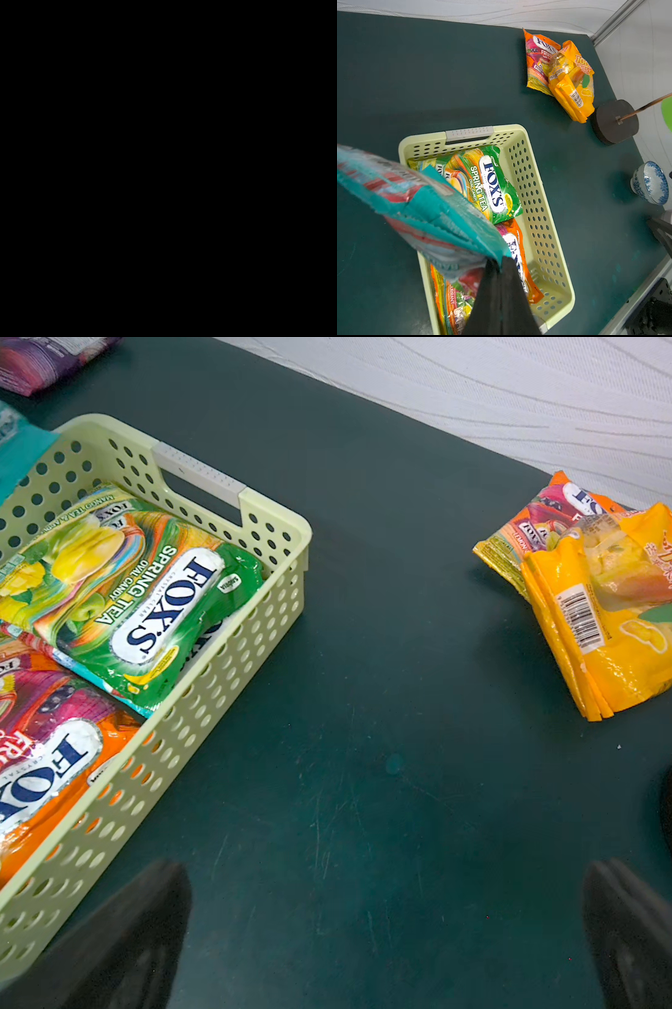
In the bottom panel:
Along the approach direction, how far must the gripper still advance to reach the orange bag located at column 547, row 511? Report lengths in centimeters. ~37.3 cm
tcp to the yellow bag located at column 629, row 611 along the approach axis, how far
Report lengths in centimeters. ~24.8 cm
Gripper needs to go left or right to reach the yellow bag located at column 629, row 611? right
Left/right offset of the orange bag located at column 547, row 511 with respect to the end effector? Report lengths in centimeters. right 16.9 cm
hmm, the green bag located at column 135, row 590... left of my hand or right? left
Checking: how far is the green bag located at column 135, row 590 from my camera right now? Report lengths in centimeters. ~29.7 cm
